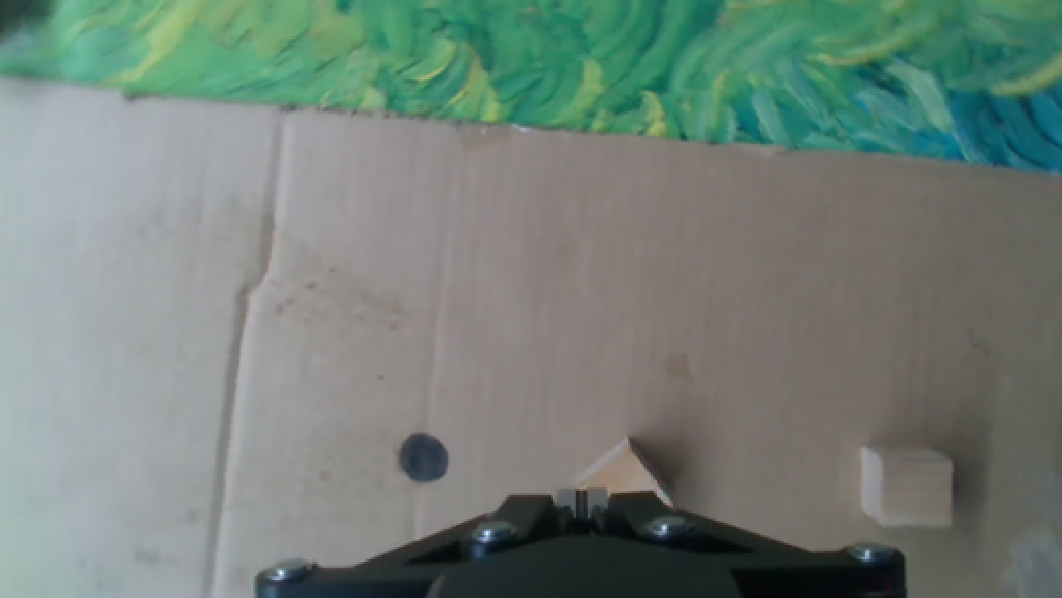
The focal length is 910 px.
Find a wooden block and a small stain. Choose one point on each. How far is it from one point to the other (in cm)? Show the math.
Wooden block: pixel (904, 473), depth ≈ 38.7 cm
Small stain: pixel (422, 455), depth ≈ 41.4 cm
Gap in the image plane ≈ 20.9 cm
Depth gap = 41.4 - 38.7 = 2.7 cm
Distance = √(gap in the image plane² + depth gap²) = √(20.9² + 2.7²) = 21.1 cm
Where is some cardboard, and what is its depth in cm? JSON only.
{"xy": [532, 292], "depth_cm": 41.7}
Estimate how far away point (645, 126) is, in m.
0.426
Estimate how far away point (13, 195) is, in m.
0.416
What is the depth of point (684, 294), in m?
0.418
